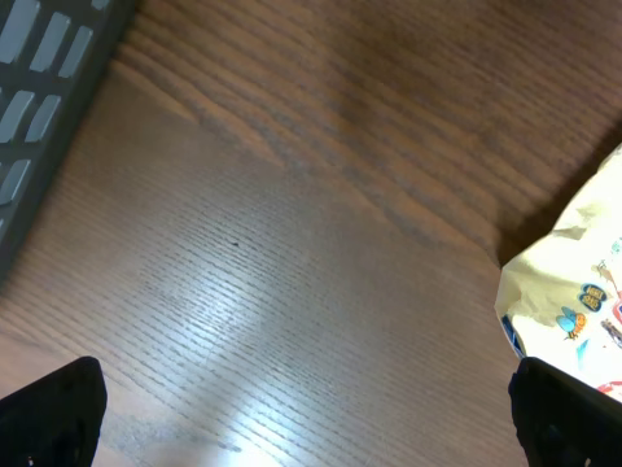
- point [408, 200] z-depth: 25.2 centimeters.
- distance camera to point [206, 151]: 25.3 centimeters.
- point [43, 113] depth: 19.8 centimeters.
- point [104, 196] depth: 26.0 centimeters.
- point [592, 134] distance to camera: 24.1 centimeters.
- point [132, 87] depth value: 24.9 centimeters.
